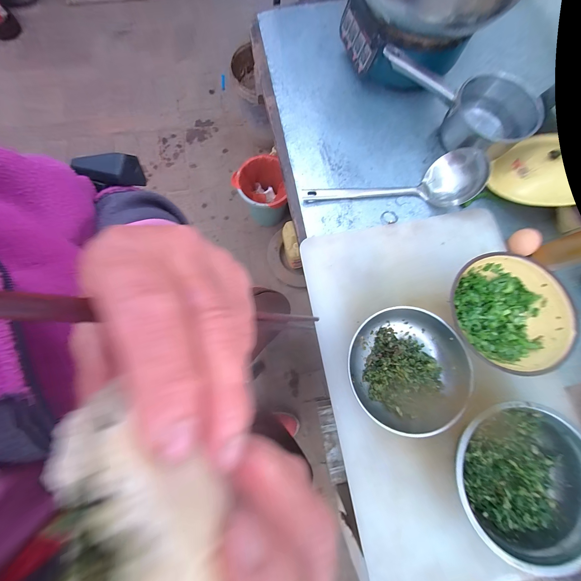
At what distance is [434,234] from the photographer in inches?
19.39

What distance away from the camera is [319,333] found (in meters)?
0.501

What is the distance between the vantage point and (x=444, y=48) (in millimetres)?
503

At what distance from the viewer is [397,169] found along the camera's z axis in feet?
1.773

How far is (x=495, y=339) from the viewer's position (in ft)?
1.334

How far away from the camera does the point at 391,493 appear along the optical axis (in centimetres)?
41.1

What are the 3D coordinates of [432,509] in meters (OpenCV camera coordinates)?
(0.230, 0.354, 0.401)

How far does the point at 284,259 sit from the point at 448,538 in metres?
0.966

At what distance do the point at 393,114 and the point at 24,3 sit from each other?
2.373 meters

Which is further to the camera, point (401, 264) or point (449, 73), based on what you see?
point (449, 73)

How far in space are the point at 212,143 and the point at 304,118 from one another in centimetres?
94.5

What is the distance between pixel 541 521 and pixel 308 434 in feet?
2.524

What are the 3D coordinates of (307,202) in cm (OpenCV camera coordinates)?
(3.5, -18.5, 52.0)

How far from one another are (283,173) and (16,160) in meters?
0.434

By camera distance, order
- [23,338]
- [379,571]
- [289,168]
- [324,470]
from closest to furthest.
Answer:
[23,338] < [379,571] < [289,168] < [324,470]

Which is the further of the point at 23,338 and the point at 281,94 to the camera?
the point at 281,94

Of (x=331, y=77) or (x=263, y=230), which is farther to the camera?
(x=263, y=230)

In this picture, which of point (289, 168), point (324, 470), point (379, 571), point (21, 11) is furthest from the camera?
point (21, 11)

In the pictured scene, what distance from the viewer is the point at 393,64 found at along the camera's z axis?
462 mm

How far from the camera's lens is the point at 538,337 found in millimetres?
403

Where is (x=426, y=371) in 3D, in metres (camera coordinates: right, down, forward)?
(0.221, 0.132, 0.403)

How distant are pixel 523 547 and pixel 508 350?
10.74 inches

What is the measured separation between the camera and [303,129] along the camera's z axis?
55.9 centimetres
